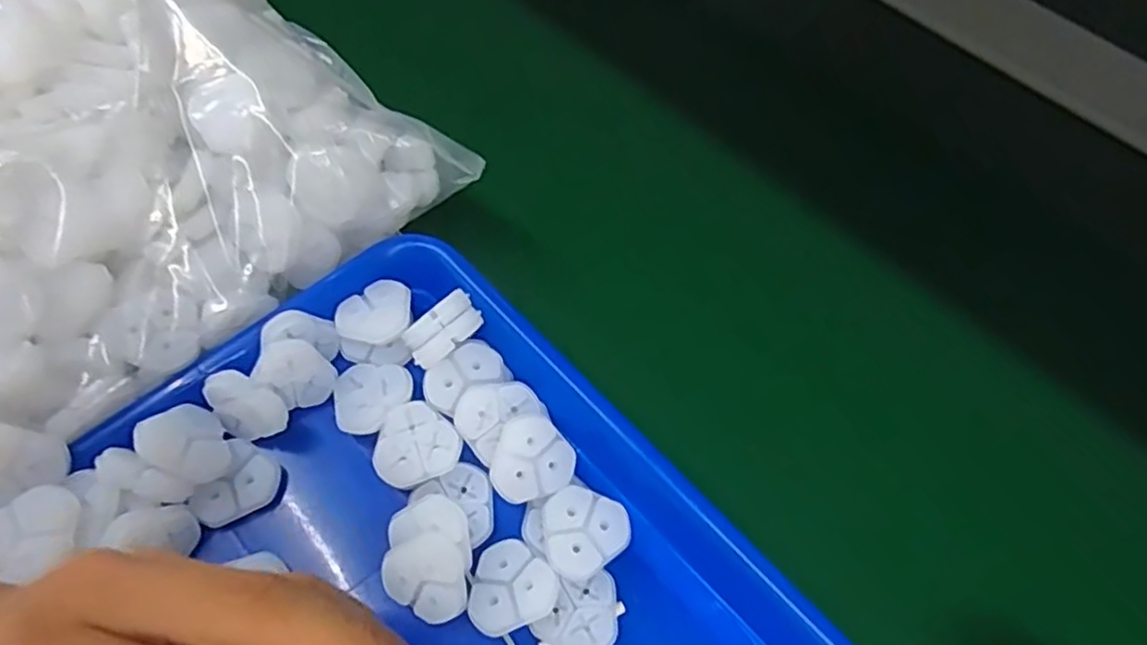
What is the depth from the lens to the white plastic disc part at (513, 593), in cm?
27.3
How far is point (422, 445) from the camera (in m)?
0.293
